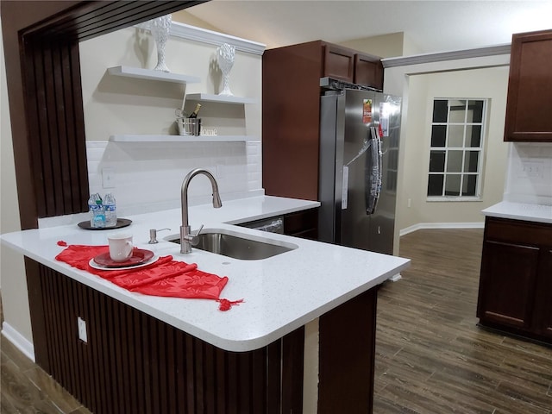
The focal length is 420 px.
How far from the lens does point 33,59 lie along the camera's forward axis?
215 centimetres

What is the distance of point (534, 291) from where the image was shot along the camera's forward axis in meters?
2.81

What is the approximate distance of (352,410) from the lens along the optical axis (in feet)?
5.80

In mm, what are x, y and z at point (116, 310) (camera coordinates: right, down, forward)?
(-695, 452, 1820)

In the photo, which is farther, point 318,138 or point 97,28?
point 318,138

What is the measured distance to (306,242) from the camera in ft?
6.63

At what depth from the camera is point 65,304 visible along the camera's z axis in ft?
7.14

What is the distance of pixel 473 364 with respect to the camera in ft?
8.50

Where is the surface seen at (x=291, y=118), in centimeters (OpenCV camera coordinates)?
(13, -74, 349)

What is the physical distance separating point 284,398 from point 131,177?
1.90m

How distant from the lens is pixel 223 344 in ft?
3.56

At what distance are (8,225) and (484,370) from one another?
3.05 meters

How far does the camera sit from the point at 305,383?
58.7 inches

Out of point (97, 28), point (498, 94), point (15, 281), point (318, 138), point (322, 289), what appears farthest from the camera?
point (498, 94)

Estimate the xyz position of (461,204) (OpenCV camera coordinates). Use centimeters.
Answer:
(292, -3, 659)

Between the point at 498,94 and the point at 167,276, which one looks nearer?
the point at 167,276

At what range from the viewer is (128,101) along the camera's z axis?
273 cm

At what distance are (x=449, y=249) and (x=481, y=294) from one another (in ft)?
7.93

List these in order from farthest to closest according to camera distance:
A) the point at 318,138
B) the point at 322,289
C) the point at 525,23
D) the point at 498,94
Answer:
the point at 498,94 → the point at 525,23 → the point at 318,138 → the point at 322,289

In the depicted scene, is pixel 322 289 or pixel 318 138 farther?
pixel 318 138

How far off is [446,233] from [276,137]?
3799 mm

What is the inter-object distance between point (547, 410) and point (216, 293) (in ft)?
6.38

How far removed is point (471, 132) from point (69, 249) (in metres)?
6.28
